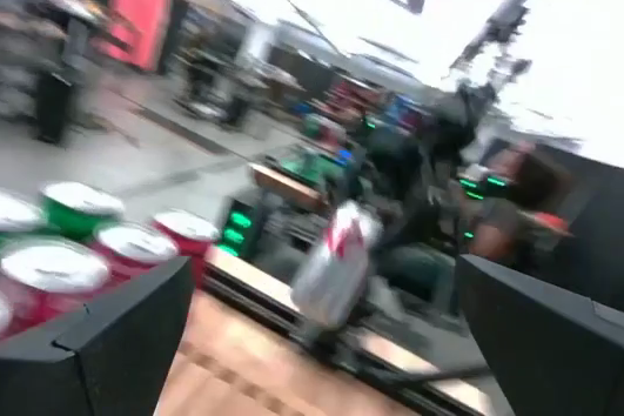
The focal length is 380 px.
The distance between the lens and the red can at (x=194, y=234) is 34 centimeters.
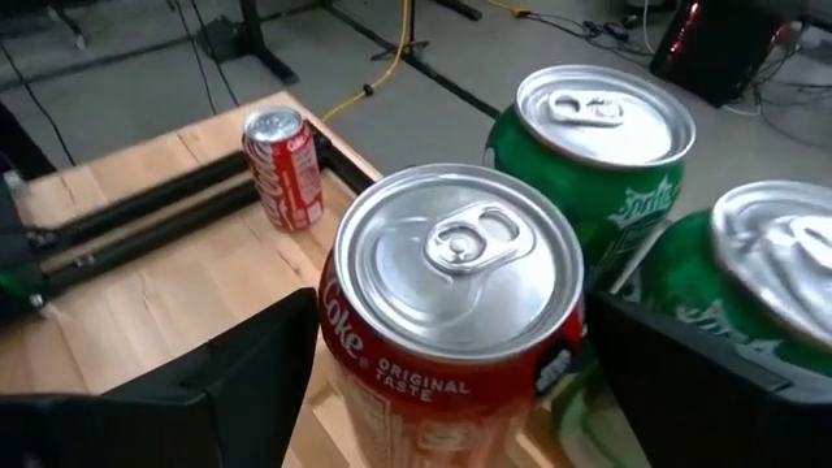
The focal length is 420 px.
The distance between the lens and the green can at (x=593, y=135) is 12 centimeters.
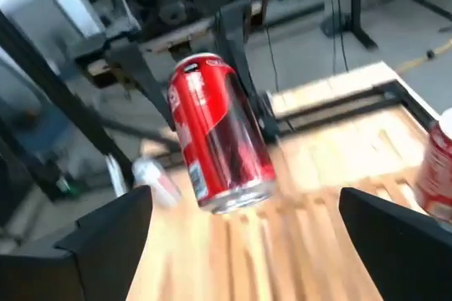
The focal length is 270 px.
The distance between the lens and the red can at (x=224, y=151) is 19 centimeters.
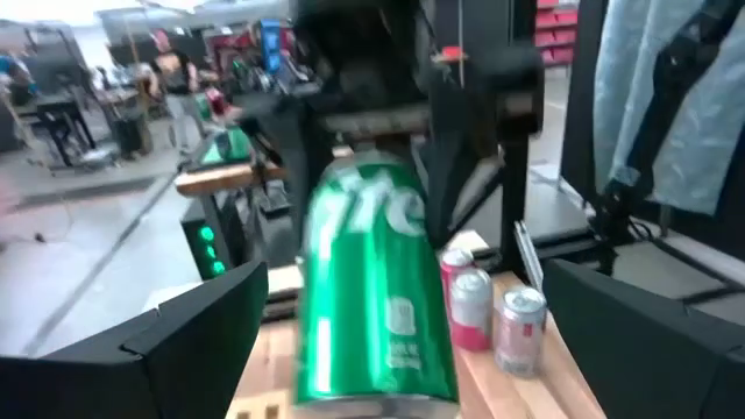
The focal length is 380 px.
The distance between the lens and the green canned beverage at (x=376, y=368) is 13 centimeters.
